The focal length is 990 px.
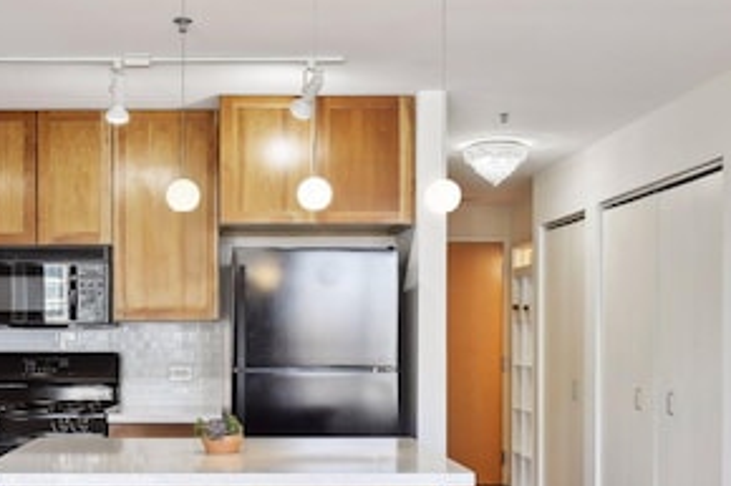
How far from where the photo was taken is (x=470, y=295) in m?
8.61

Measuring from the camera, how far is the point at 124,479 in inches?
93.9

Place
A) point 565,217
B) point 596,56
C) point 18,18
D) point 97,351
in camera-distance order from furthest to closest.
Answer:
point 565,217
point 97,351
point 596,56
point 18,18

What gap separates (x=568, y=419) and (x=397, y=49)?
3.18m

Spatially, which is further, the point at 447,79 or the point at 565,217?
the point at 565,217

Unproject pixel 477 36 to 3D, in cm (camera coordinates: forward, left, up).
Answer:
(376, -39, 73)

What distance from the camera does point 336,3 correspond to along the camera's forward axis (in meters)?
3.36

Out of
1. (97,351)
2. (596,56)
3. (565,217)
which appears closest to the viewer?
(596,56)

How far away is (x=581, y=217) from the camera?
613 cm

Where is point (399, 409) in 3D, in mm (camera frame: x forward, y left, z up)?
(4552, -152, -763)

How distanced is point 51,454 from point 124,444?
0.33 meters

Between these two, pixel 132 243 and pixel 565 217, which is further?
pixel 565 217

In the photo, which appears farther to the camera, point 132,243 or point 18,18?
point 132,243

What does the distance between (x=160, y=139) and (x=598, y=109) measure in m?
2.09

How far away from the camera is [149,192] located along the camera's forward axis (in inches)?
185

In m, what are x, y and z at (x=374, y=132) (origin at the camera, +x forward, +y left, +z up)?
(4.58, -0.03, 0.49)

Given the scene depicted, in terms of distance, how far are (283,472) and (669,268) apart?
301cm

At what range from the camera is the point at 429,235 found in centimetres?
456

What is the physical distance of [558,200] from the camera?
255 inches

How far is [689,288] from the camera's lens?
4766 mm

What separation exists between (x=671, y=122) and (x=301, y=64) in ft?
6.20

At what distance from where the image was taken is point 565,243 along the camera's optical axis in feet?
21.1

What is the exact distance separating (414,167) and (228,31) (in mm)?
1276
